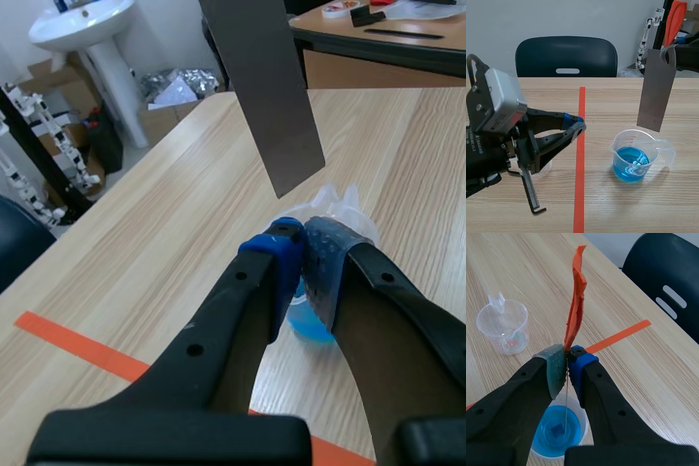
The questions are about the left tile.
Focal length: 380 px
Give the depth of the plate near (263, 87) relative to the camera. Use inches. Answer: Seen from the camera, the plate near (263, 87) lies at a depth of 7.6 inches.
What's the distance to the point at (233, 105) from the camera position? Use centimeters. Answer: The point at (233, 105) lies at roughly 71.2 centimeters from the camera.
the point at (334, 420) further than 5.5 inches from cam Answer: yes
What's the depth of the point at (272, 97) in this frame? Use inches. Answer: The range from the camera to the point at (272, 97) is 7.7 inches.
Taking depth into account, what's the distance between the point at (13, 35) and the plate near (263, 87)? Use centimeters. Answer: Measured in 3D, the distance from the point at (13, 35) to the plate near (263, 87) is 259.7 centimeters.
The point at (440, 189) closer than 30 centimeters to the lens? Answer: no
